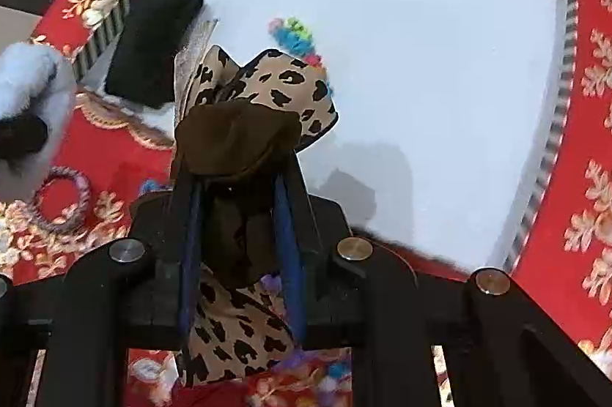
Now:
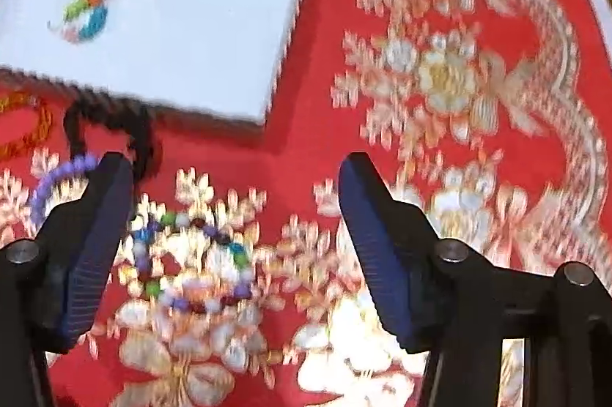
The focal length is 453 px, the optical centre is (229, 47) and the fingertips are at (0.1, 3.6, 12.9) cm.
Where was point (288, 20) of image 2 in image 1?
[539, 134]
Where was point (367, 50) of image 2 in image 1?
[608, 184]
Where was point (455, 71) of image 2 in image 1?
out of view
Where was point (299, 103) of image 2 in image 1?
[533, 242]
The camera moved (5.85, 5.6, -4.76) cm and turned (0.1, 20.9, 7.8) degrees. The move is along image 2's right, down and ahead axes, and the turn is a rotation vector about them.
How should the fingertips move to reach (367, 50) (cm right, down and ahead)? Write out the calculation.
Same point in image 1: (608, 184)
Lens distortion: too large to triangulate
Depth ≈ 31.5 cm
Right of the camera ≈ 10.0 cm
Down from the camera ≈ 0.2 cm
Offset = (right, down, depth) - fingertips = (10.0, 0.2, 31.5) - (0.1, 3.6, 12.9) = (9.9, -3.4, 18.6) cm
Would the fingertips close on that exact spot? no
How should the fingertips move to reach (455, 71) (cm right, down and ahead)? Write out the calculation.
Same point in image 1: out of view, so can't triangulate
Depth ≈ 29.9 cm
Right of the camera ≈ 16.4 cm
Down from the camera ≈ 1.7 cm
Offset = (right, down, depth) - fingertips = (16.4, 1.7, 29.9) - (0.1, 3.6, 12.9) = (16.3, -1.9, 17.0) cm
Would the fingertips close on that exact spot? no
